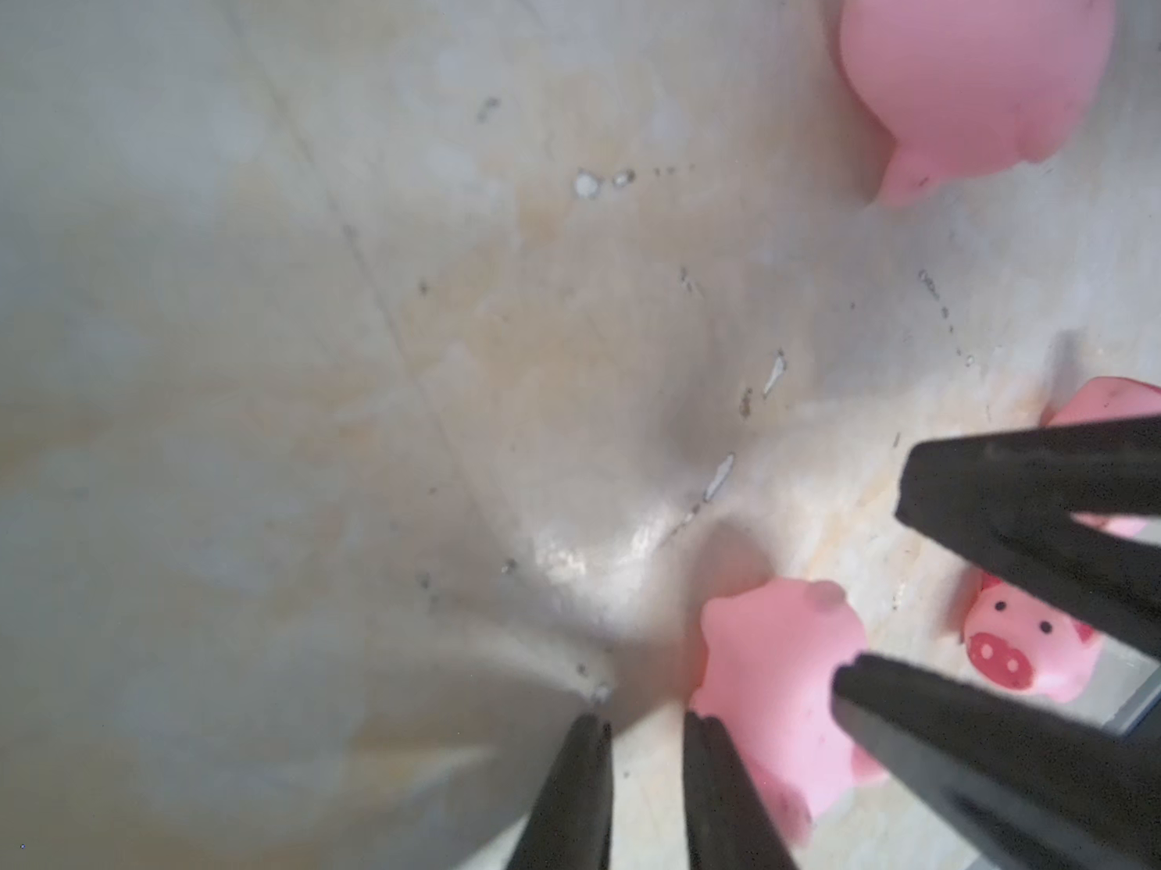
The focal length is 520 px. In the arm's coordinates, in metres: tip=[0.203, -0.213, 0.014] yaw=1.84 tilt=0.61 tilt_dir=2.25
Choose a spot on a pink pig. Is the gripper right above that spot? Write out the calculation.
Pink pig: pixel (976, 33)
Going straight down, the gripper lands at: (624, 719)
Offset right in the image ≈ 0.046 m
Offset up in the image ≈ 0.106 m
Image right, in the arm's axes = (cos(yaw), sin(yaw)) = (cos(1.84), sin(1.84)) = (-0.266, 0.964)
Image up, in the arm's axes = (-sin(yaw), cos(yaw)) = (-0.964, -0.266)
Move = offset right * image right + offset up * image up = 0.046 * (-0.266, 0.964) + 0.106 * (-0.964, -0.266) = (-0.114, 0.016) m
New position = tip + move = (0.203, -0.213) + (-0.114, 0.016) = (0.089, -0.197) m
Length of the move = sqrt((-0.114)^2 + 0.016^2) = 0.115 m
Lined up (within 0.02 m)? 0.115 >= 0.02, so no
